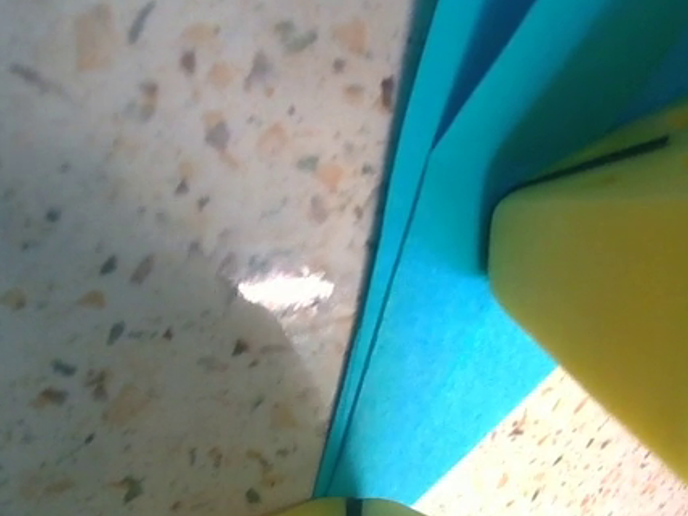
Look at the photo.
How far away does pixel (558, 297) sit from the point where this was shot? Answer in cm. 7.5
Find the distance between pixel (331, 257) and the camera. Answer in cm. 7.4
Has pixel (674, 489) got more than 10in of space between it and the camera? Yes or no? no
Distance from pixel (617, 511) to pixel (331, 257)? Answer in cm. 12.1
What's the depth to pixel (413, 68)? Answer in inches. 2.8
